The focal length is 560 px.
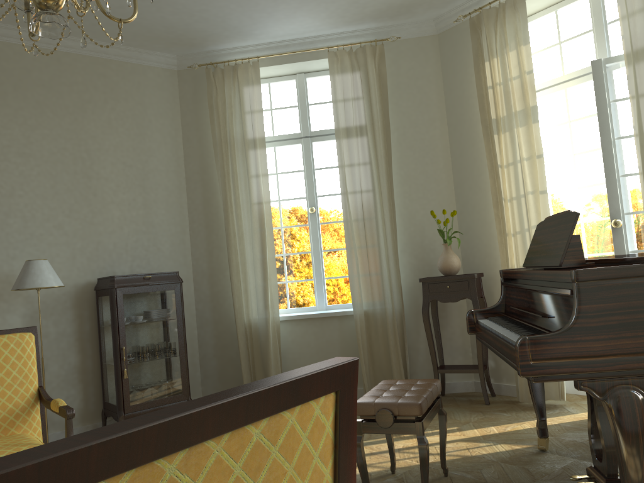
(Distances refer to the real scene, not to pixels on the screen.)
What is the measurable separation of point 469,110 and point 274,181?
83.0 inches

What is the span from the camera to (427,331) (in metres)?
4.99

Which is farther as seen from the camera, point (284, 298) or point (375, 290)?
point (284, 298)

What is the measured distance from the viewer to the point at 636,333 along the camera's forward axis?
2.15 m

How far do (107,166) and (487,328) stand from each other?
3.80 m

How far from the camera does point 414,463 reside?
11.5ft

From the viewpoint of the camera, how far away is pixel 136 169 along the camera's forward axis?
5.44 meters

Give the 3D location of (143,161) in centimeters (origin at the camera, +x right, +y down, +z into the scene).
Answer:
(-176, -79, 549)

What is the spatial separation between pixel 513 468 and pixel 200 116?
14.2 feet

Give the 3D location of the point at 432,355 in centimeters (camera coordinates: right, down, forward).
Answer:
(99, 102, 499)

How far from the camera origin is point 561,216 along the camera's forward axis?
2829 millimetres

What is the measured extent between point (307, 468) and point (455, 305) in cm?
474

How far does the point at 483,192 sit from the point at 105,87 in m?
3.72

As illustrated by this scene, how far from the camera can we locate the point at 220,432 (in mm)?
660

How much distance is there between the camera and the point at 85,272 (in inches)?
199

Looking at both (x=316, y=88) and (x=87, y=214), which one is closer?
(x=87, y=214)

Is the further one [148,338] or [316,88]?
[316,88]

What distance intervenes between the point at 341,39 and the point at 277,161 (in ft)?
4.60

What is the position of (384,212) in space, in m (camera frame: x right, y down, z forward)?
(0.60, -0.27, 5.30)

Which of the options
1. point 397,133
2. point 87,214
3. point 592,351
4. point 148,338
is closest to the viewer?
point 592,351

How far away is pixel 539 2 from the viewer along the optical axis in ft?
15.8

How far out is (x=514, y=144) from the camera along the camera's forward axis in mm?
4696

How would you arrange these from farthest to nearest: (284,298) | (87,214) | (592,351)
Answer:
(284,298), (87,214), (592,351)
